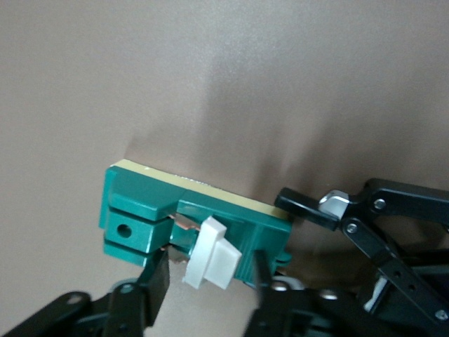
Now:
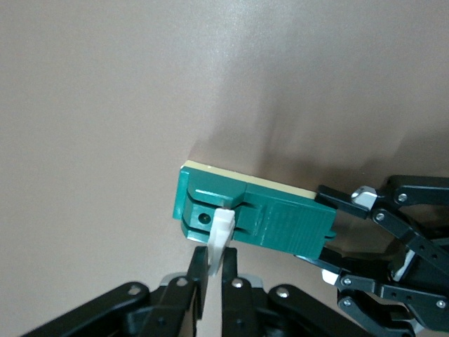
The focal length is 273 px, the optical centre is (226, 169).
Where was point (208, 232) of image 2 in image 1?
[127, 248]
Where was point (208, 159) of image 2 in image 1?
[146, 160]
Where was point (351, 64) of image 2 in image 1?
[313, 53]
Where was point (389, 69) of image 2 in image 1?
[358, 61]
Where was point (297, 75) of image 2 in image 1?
[250, 63]
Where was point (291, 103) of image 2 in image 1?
[243, 97]
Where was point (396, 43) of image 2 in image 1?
[367, 29]
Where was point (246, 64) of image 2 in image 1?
[190, 47]
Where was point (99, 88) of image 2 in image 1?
[20, 68]
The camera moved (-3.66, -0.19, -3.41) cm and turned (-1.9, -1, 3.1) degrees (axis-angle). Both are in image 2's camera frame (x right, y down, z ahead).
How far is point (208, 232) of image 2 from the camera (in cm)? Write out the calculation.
In image 1: (127, 248)
Lens distortion: small
With the camera's turn undone = (127, 248) rotated by (1.9, 1, -3.1) degrees = (137, 243)
Disparity in x = 137 − 208 = -71 px
Pixels from centre = 137 − 226 = -89 px
Depth = (focal length × move right − pixels from centre × move ahead) / disparity = (273 × (-3.66) − (-89) × (-3.41)) / (-71) = (-999.18 − 303.49) / (-71) = -1302.67 / (-71) = 18.3 cm
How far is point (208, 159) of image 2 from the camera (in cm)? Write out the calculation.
In image 1: (146, 160)
Lens distortion: small
With the camera's turn undone = (146, 160) rotated by (1.9, 1, -3.1) degrees = (150, 155)
Disparity in x = 150 − 208 = -58 px
Pixels from centre = 150 − 226 = -76 px
Depth = (focal length × move right − pixels from centre × move ahead) / disparity = (273 × (-3.66) − (-76) × (-3.41)) / (-58) = (-999.18 − 259.16) / (-58) = -1258.34 / (-58) = 21.7 cm
